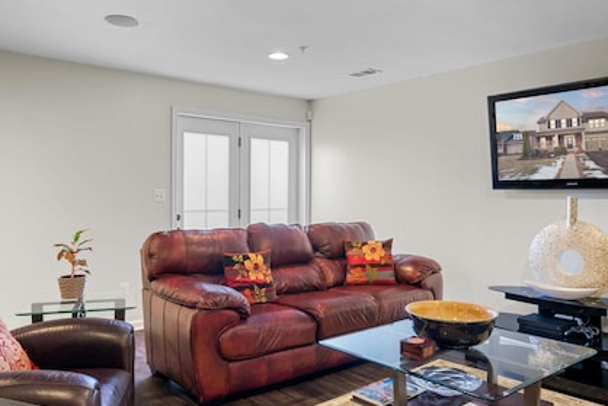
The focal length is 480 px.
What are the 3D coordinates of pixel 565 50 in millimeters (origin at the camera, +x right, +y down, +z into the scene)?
(2015, -1180, 3788)

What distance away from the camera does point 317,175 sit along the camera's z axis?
19.6ft

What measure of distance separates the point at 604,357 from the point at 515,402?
2.74ft

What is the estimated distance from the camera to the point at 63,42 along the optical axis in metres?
3.64

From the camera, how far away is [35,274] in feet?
13.1

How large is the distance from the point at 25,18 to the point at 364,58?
2.54 metres

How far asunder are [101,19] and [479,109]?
3.15 meters

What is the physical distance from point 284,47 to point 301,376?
8.03ft

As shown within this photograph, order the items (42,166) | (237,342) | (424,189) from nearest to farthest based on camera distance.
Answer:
(237,342)
(42,166)
(424,189)

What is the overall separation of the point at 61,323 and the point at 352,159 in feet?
12.6

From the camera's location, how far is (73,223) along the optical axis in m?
4.21

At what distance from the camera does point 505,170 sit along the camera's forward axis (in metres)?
4.05

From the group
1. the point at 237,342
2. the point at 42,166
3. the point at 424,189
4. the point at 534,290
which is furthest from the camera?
the point at 424,189

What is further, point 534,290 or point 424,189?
point 424,189

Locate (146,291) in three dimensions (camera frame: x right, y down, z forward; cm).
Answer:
(-108, 61, 327)

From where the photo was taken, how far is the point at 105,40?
3571 mm

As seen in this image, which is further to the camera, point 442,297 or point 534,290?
point 442,297

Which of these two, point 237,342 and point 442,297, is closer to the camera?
point 237,342

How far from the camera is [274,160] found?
232 inches

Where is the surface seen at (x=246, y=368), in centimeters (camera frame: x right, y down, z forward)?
(-34, 98, 284)

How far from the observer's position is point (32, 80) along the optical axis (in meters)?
3.98

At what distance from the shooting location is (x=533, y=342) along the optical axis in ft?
8.38

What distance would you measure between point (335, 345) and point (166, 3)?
2.21 m
